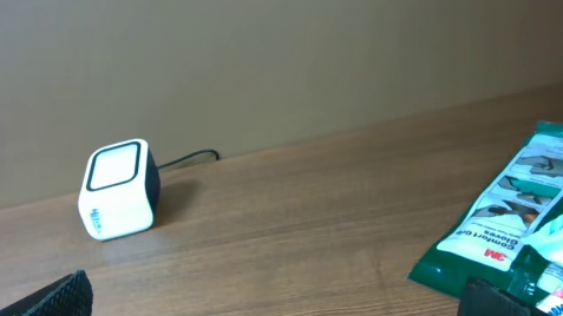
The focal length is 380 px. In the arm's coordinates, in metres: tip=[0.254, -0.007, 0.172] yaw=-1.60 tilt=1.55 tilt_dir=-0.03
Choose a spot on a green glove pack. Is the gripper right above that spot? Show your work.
Green glove pack: pixel (515, 219)
Going straight down, the gripper lands: below the image
Error right in the image ≈ 0.176 m
Error up in the image ≈ 0.205 m
Image right, in the arm's axes = (cos(yaw), sin(yaw)) = (cos(-1.60), sin(-1.60)) = (-0.029, -1.000)
Image up, in the arm's axes = (-sin(yaw), cos(yaw)) = (1.000, -0.029)
Move = error right × image right + error up × image up = 0.176 × (-0.029, -1.000) + 0.205 × (1.000, -0.029) = (0.200, -0.182) m
New position = tip + move = (0.254, -0.007) + (0.200, -0.182) = (0.454, -0.189) m
Distance to move = √(0.200² + (-0.182)²) = 0.270 m
Lined up (within 0.02 m)? 0.270 ≥ 0.02, so no
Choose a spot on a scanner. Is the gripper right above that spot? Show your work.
Scanner: pixel (119, 191)
Going straight down, the gripper lands: below the image
Error right in the image ≈ -0.229 m
Error up in the image ≈ 0.336 m
Image right, in the arm's axes = (cos(yaw), sin(yaw)) = (cos(-1.60), sin(-1.60)) = (-0.029, -1.000)
Image up, in the arm's axes = (-sin(yaw), cos(yaw)) = (1.000, -0.029)
Move = error right × image right + error up × image up = -0.229 × (-0.029, -1.000) + 0.336 × (1.000, -0.029) = (0.343, 0.219) m
New position = tip + move = (0.254, -0.007) + (0.343, 0.219) = (0.597, 0.212) m
Distance to move = √(0.343² + 0.219²) = 0.407 m
Lined up (within 0.02 m)? 0.407 ≥ 0.02, so no
